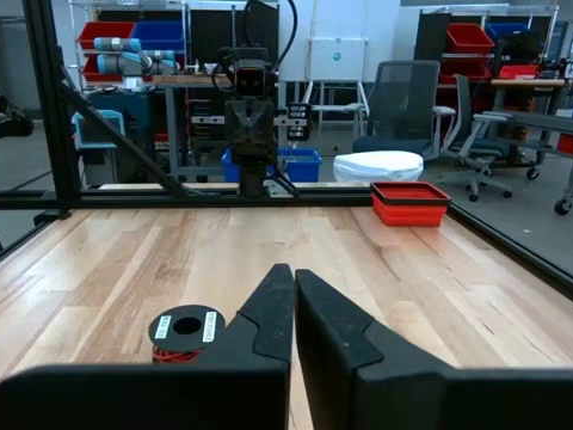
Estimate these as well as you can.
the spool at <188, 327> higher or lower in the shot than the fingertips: Lower.
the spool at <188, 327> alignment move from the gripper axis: Left by 0.074 m, down by 0.161 m.
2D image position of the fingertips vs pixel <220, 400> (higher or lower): Higher.
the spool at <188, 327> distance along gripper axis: 0.196 m.
